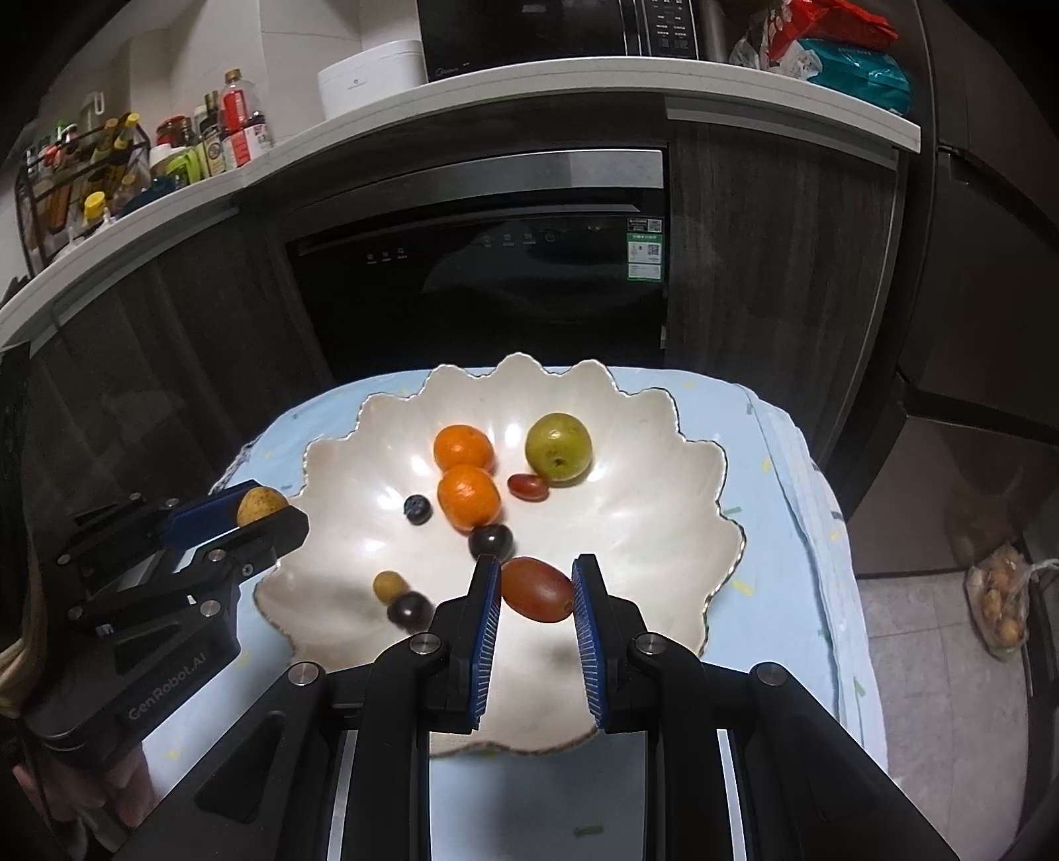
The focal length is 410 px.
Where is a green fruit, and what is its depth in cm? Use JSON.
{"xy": [556, 444], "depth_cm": 27.5}
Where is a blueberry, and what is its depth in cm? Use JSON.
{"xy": [494, 539], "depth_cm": 24.6}
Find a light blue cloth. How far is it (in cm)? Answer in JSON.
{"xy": [575, 802], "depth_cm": 14.9}
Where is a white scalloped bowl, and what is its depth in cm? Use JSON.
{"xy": [645, 509], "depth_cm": 26.2}
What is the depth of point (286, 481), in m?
0.345
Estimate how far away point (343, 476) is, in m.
0.282
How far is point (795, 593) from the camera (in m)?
0.211
